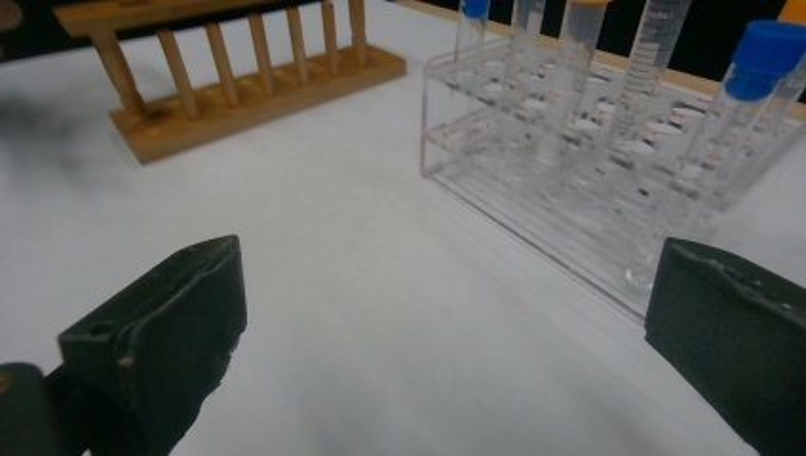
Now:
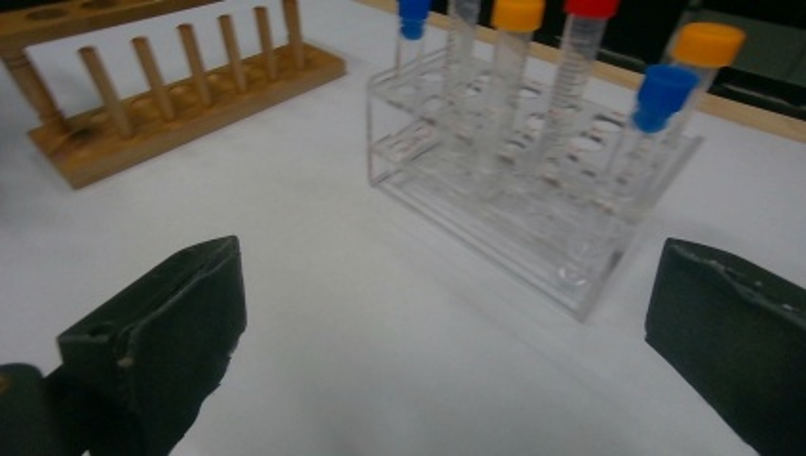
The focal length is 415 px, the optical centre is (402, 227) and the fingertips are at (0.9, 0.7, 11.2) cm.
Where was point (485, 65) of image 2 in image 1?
[551, 54]
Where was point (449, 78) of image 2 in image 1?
[511, 65]
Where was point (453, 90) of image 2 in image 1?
[515, 75]
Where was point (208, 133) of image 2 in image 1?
[268, 122]
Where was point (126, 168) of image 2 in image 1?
[190, 148]
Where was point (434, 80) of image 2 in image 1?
[495, 66]
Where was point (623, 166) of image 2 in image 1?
[708, 151]
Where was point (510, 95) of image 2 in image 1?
[577, 80]
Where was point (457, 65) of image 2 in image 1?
[520, 54]
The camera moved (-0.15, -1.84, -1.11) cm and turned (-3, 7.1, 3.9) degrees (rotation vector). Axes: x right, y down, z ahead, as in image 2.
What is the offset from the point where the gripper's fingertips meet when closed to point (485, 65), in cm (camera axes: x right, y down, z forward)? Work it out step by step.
Match in image 1: (551, 54)
Lens distortion: small
Without the rotation = (551, 54) rotated by (3, -7.1, -3.9) degrees = (485, 26)
Disparity in y = 26 - 65 = -39 px
Pixels from centre = 26 - 227 = -201 px
Depth = (focal length * move down - pixels from centre * move ahead) / disparity = (415 * (-1.84) - (-201) * (-1.11)) / (-39) = (-763.6 - 223.11) / (-39) = -986.71 / (-39) = 25.3 cm
Right of the camera = (x - centre x) * depth / focal length = (485 - 402) * 25.3 / 415 = 5.1 cm
Down from the camera = (y - centre y) * depth / focal length = (65 - 227) * 25.3 / 415 = -9.9 cm
Offset = (right, down, depth) - fingertips = (5.1, -9.9, 25.3) - (0.9, 0.7, 11.2) = (4.2, -10.6, 14.1) cm
Would the fingertips close on that exact spot? no
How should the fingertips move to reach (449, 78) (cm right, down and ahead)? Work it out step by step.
Match in image 1: (511, 65)
Lens distortion: small
Without the rotation = (511, 65) rotated by (3, -7.1, -3.9) degrees = (447, 38)
Disparity in y = 38 - 78 = -40 px
Pixels from centre = 38 - 227 = -189 px
Depth = (focal length * move down - pixels from centre * move ahead) / disparity = (415 * (-1.84) - (-189) * (-1.11)) / (-40) = (-763.6 - 209.79) / (-40) = -973.39 / (-40) = 24.3 cm
Right of the camera = (x - centre x) * depth / focal length = (449 - 402) * 24.3 / 415 = 2.8 cm
Down from the camera = (y - centre y) * depth / focal length = (78 - 227) * 24.3 / 415 = -8.7 cm
Offset = (right, down, depth) - fingertips = (2.8, -8.7, 24.3) - (0.9, 0.7, 11.2) = (1.9, -9.4, 13.1) cm
Would the fingertips close on that exact spot? no
